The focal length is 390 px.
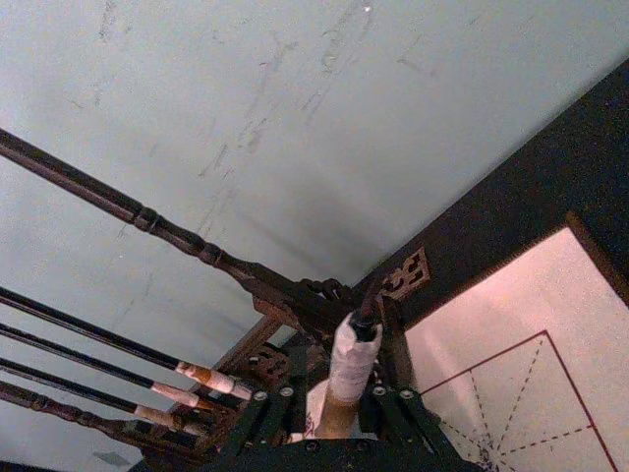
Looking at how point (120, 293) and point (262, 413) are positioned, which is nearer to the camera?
point (262, 413)

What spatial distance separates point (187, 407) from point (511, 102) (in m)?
0.357

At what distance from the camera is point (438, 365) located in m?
0.257

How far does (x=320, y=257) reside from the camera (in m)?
0.386

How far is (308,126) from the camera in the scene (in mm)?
297

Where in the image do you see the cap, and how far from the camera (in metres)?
(351, 358), 0.132 metres

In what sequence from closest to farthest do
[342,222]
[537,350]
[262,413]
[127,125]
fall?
[262,413], [537,350], [127,125], [342,222]

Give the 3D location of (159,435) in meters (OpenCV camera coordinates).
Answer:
(-0.145, 0.188, 0.364)

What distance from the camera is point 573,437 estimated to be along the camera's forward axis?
174 millimetres

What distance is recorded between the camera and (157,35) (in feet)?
0.845

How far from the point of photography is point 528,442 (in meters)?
0.188

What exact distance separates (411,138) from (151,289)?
1.033ft

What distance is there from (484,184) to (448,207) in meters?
0.038

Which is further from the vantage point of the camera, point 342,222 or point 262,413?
point 342,222

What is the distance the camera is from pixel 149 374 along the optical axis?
544 mm

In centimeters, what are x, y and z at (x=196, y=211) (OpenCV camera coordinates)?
(-10.6, -2.2, 35.4)

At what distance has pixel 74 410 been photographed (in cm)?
34.7

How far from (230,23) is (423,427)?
25.5cm
